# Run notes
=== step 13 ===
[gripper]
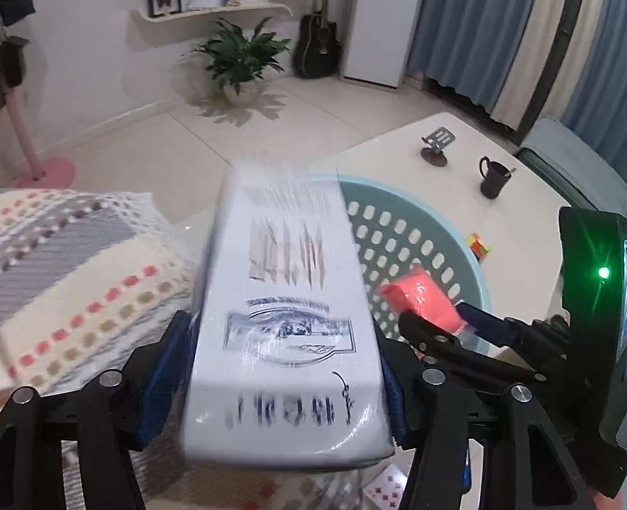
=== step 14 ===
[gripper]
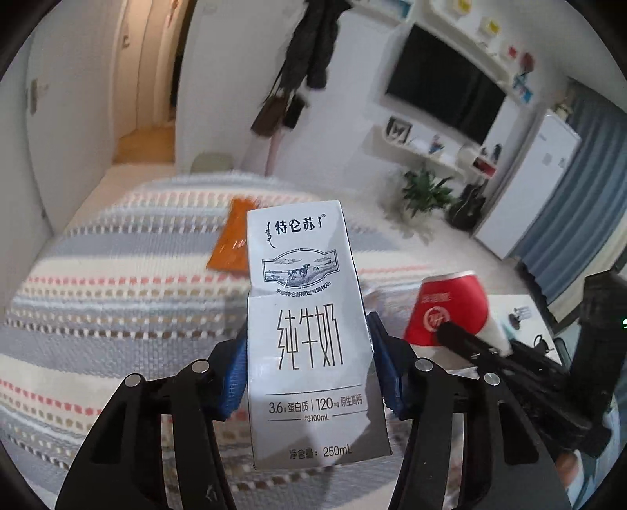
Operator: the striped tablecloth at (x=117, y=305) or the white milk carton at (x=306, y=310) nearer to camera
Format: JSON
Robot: {"result": "white milk carton"}
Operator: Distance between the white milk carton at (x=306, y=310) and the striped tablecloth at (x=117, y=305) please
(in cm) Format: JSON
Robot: {"result_cm": 18}
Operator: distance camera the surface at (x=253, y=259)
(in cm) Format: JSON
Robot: {"result_cm": 12}
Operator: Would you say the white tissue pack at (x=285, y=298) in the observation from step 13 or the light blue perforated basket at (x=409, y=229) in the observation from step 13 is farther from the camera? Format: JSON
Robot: {"result": "light blue perforated basket"}
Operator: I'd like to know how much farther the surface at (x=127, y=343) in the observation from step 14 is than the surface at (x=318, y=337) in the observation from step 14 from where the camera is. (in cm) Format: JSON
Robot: {"result_cm": 4}
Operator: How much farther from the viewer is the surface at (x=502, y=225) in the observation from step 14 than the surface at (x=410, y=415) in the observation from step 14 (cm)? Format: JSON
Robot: {"result_cm": 187}
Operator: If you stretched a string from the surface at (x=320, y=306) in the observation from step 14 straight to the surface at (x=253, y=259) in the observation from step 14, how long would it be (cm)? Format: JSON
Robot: {"result_cm": 4}
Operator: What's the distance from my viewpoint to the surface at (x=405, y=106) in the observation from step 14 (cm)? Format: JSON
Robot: {"result_cm": 143}
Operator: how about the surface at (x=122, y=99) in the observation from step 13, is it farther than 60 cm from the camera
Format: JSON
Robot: {"result": true}
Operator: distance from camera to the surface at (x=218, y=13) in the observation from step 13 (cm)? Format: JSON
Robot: {"result_cm": 138}
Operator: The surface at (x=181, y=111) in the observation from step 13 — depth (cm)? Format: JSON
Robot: {"result_cm": 161}
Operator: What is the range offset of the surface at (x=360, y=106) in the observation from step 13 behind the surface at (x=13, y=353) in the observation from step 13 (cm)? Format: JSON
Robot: {"result_cm": 187}
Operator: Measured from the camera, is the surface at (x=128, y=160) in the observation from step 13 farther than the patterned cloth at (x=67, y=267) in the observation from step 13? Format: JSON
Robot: {"result": true}
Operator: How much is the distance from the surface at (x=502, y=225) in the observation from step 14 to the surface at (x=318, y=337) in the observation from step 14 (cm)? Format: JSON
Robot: {"result_cm": 272}
